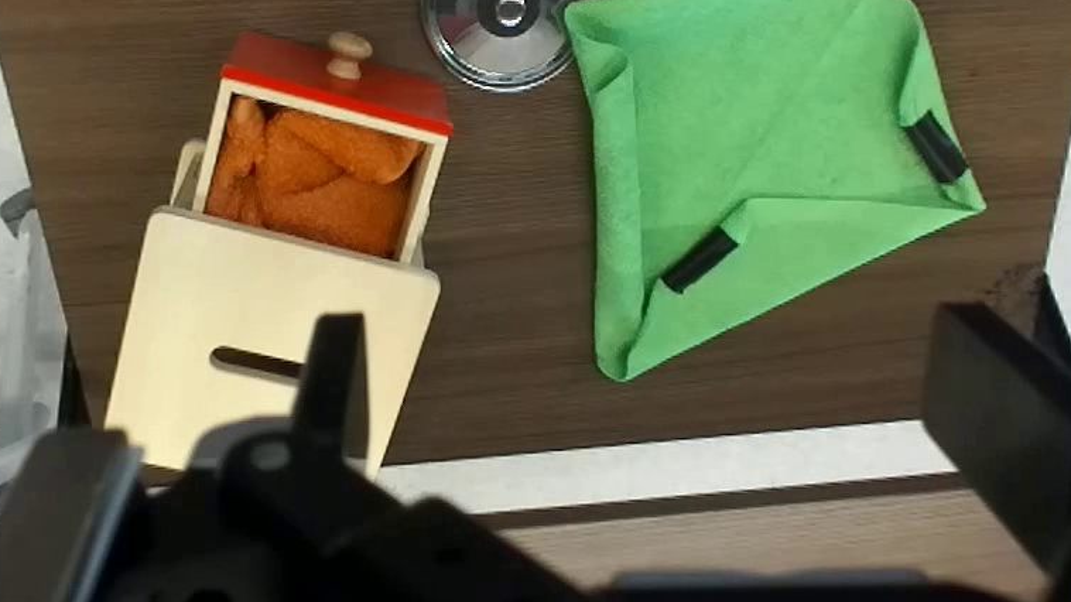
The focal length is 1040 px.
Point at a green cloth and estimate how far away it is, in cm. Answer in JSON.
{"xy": [772, 134], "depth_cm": 61.8}
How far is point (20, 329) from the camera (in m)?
1.23
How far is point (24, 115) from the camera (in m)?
0.59
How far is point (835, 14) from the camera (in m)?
0.59
